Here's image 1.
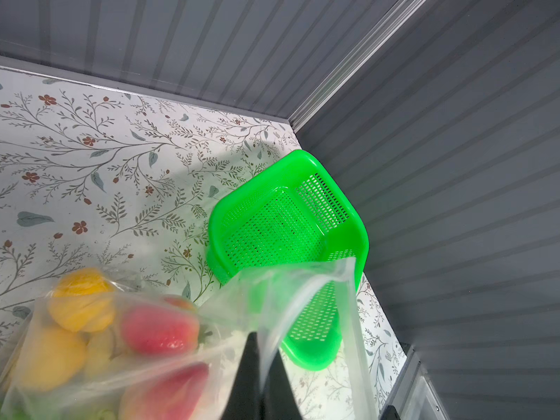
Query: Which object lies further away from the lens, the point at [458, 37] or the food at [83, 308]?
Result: the point at [458, 37]
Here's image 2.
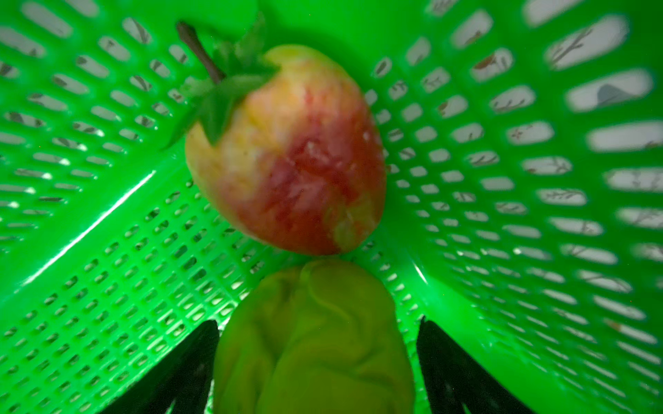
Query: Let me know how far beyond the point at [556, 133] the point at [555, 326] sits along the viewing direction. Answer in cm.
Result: 3.3 cm
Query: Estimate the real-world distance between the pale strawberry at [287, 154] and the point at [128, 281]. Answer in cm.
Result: 10.5 cm
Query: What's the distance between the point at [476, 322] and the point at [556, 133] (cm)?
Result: 10.3 cm
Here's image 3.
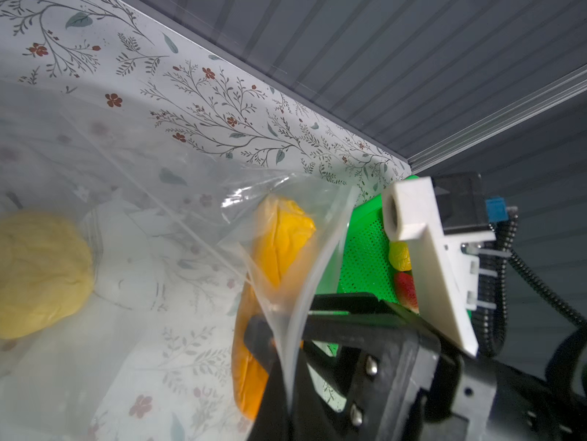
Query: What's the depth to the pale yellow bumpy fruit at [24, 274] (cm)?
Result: 17.7 cm
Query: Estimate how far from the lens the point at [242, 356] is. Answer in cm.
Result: 13.6 cm
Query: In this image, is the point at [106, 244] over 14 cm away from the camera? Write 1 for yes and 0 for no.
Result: 1
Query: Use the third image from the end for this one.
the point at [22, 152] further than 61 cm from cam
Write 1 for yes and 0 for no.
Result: 0
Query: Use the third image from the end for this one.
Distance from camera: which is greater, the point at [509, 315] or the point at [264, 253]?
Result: the point at [509, 315]
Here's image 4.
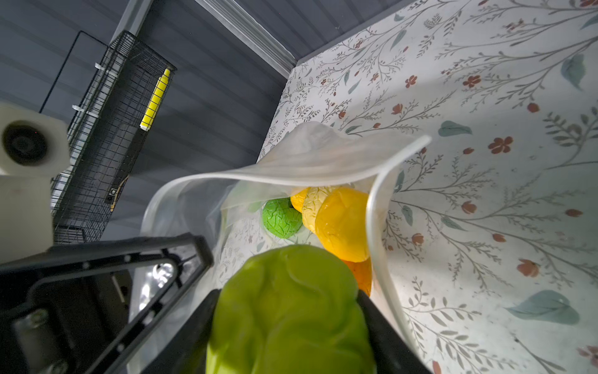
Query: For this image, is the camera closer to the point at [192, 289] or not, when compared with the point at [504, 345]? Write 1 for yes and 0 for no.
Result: 1
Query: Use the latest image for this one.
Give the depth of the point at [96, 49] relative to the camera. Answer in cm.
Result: 42.9 cm
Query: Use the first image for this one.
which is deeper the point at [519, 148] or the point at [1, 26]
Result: the point at [519, 148]
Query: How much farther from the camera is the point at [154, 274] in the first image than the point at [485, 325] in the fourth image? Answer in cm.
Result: 15.2 cm
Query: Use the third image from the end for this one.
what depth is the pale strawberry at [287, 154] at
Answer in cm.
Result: 5.8 cm
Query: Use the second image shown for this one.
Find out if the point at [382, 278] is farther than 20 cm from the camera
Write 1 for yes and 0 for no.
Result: 0
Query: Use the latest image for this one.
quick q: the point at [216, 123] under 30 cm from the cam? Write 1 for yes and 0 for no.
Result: 0
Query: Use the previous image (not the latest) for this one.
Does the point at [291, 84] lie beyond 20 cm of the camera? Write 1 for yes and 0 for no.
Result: 1
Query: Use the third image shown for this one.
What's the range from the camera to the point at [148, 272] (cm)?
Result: 24.5 cm
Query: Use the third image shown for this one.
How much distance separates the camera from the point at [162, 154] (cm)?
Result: 28.9 cm
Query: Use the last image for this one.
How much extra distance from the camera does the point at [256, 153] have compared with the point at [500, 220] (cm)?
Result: 49.1 cm
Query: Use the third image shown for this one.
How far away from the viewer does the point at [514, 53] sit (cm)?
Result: 48.2 cm
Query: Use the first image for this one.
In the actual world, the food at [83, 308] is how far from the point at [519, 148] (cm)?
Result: 75.5 cm
